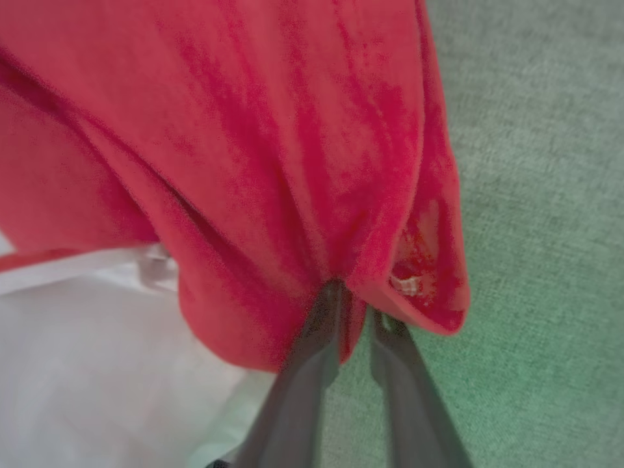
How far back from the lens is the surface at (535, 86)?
2.7 in
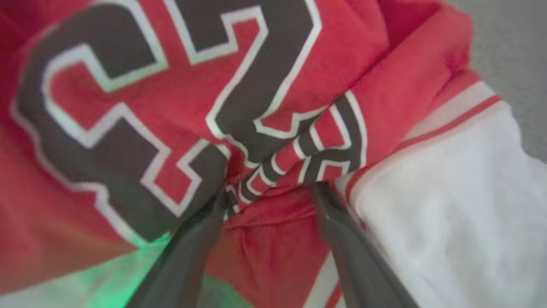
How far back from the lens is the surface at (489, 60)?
6.2 in
